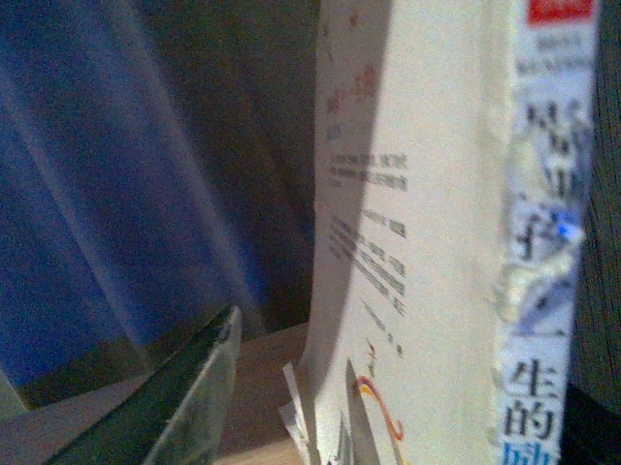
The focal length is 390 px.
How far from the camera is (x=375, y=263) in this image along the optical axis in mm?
92

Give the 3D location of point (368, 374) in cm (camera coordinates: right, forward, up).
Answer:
(1.6, 10.3, -3.7)

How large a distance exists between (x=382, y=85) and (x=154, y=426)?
75 mm

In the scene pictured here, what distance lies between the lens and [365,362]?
0.346 feet

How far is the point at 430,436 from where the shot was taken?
0.07 meters

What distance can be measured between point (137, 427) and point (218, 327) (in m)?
0.03

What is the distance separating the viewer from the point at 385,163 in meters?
0.08

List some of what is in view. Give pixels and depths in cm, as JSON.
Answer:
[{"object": "book", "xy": [427, 243], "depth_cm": 6.9}]

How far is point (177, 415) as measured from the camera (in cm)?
6.7

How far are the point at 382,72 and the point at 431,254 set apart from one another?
0.04 metres

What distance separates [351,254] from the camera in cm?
10.9

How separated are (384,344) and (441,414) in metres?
0.02

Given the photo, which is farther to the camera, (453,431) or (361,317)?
(361,317)

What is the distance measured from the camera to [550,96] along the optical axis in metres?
0.05

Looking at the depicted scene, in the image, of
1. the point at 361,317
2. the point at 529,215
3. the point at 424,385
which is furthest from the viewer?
the point at 361,317

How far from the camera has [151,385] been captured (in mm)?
70

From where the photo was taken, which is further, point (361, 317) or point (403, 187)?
point (361, 317)

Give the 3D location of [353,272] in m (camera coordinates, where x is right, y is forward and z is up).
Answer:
(0.012, 0.109, -0.010)
